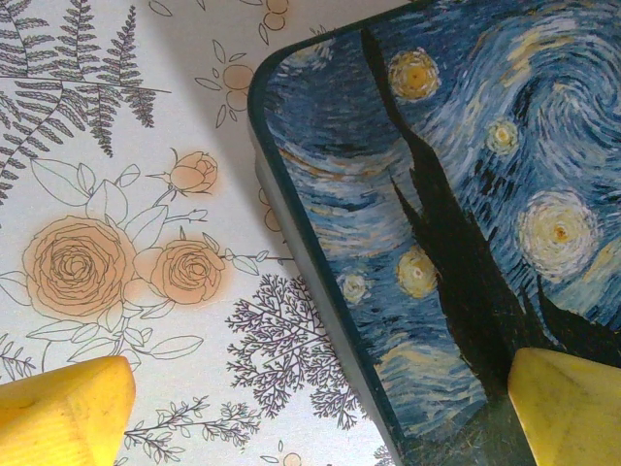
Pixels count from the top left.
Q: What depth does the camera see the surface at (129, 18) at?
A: 15.2cm
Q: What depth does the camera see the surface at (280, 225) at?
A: 15.3cm
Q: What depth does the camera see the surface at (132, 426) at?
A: 14.7cm
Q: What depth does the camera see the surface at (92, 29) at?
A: 14.9cm
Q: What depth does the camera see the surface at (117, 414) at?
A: 8.9cm
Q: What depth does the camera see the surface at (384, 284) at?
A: 9.2cm
